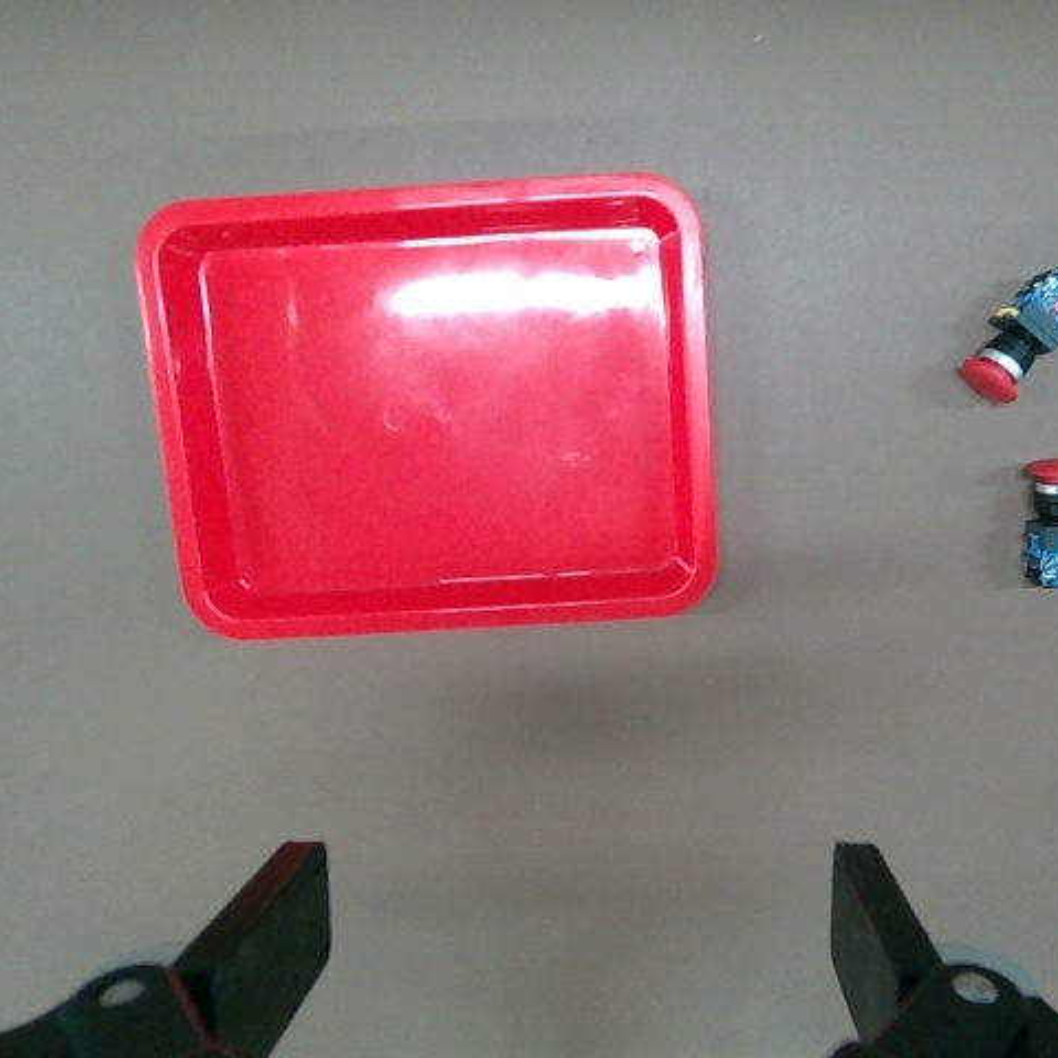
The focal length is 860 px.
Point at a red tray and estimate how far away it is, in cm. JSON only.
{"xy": [433, 395], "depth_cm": 53.3}
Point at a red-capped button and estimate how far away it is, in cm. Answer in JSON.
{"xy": [990, 380], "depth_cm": 51.0}
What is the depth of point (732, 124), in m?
0.510
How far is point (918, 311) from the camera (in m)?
0.530
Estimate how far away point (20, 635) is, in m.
0.556
